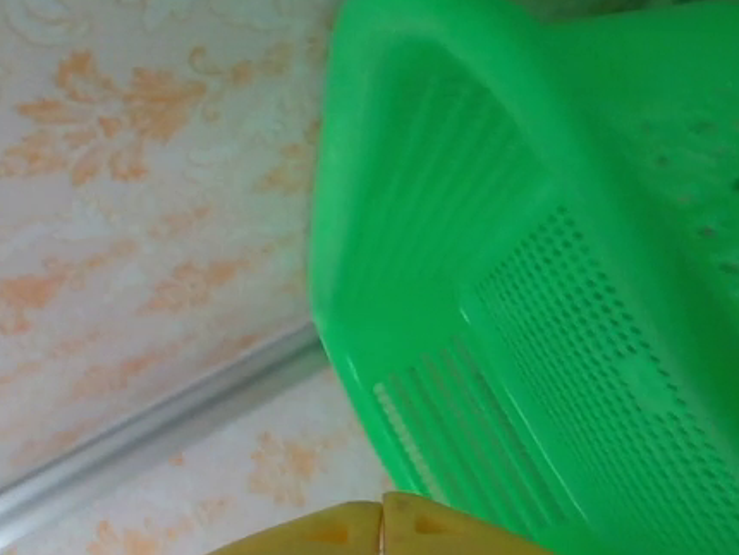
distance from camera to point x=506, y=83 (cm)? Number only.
10.9

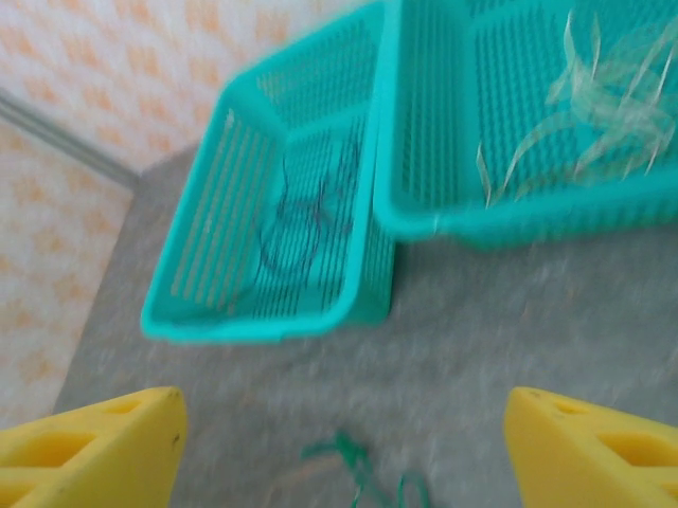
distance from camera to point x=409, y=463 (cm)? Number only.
30.7

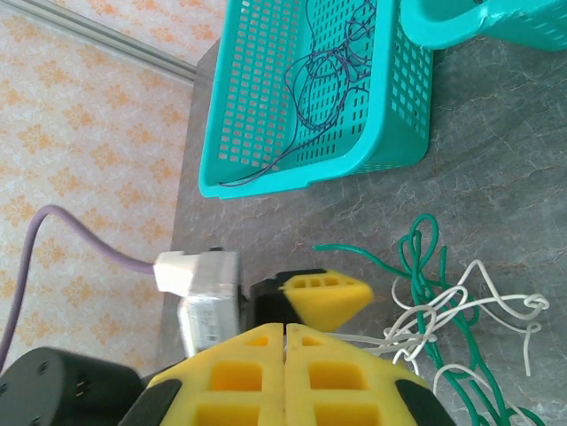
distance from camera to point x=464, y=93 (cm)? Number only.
26.9

